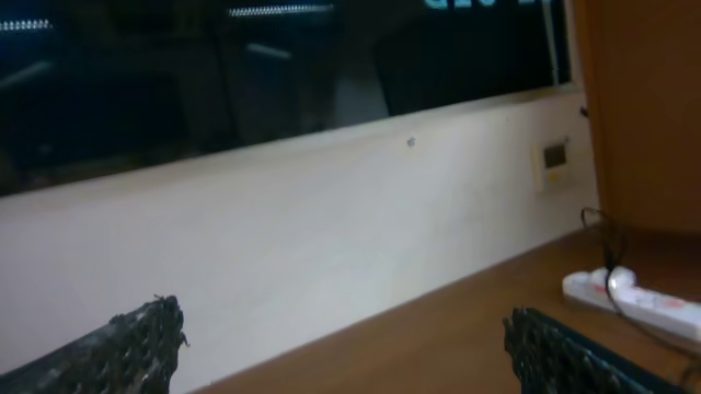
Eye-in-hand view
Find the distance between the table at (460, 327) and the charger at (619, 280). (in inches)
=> 10.7 in.
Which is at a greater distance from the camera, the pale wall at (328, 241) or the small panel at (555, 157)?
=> The small panel.
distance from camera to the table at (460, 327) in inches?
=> 25.4 in.
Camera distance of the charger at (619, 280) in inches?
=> 22.9 in.
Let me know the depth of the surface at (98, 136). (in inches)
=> 21.7 in.
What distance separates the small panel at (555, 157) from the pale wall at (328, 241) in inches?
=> 25.5 in.
